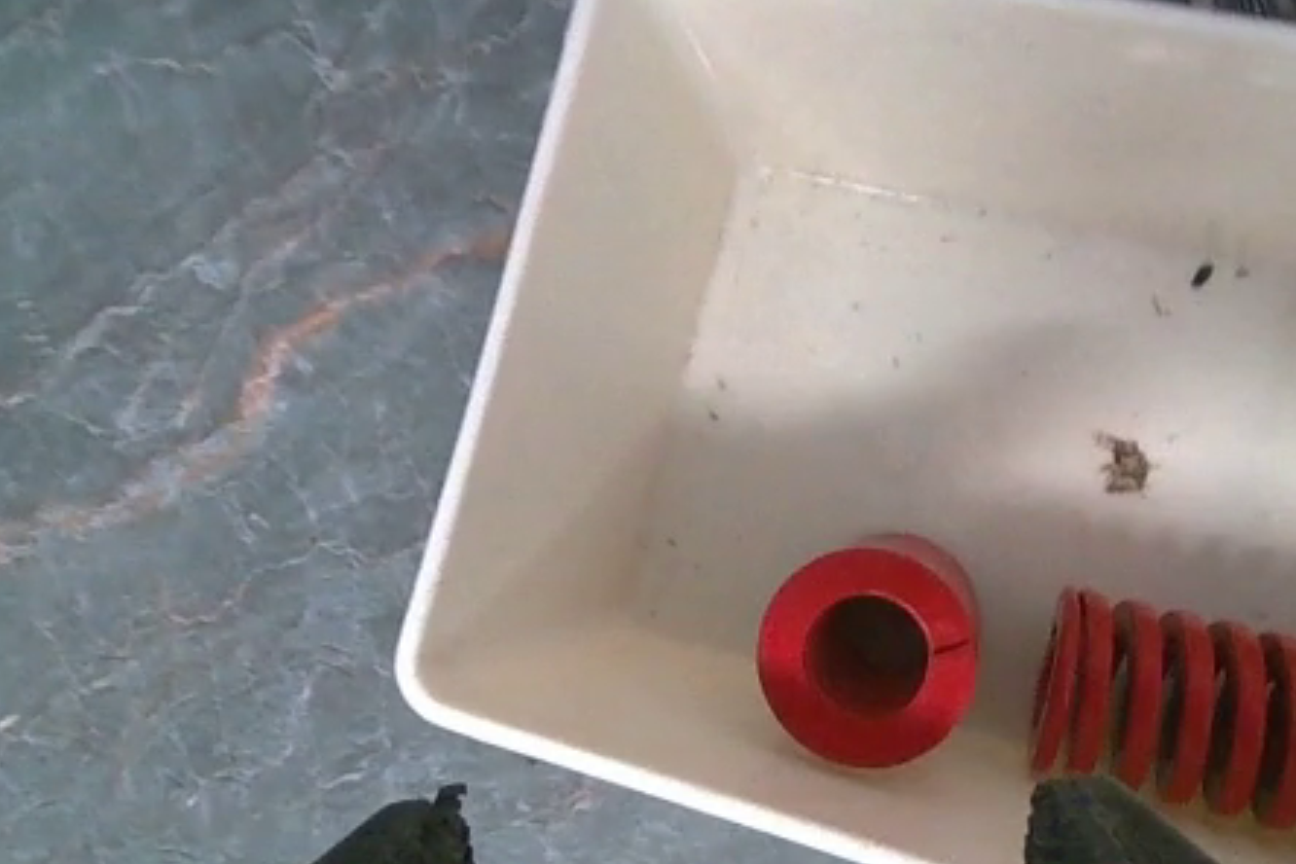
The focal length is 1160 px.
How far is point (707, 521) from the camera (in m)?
0.21
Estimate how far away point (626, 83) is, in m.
0.16
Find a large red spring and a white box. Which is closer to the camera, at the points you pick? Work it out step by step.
Large red spring: at (1285, 728), depth ~ 16.6 cm
White box: at (871, 223), depth ~ 21.2 cm
Compare the depths: 16.6 < 21.2
Closer to the camera: large red spring
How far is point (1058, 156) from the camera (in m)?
0.17
